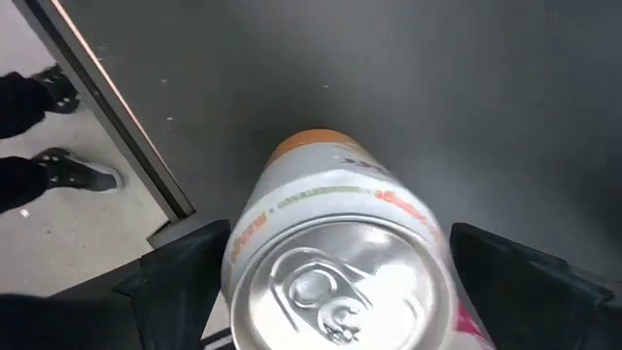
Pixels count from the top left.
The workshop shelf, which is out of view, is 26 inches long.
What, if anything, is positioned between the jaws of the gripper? A beverage can.
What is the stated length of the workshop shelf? The workshop shelf is stated to be 26 inches long.
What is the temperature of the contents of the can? The photo cannot show that.
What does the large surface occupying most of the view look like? It is a dark grey, flat surface with a few small light specks and a straight edge.
How far the fingers are from the upright orange-sided soda can at column 335, row 253? Tell me briefly. My estimate: 1.9 cm.
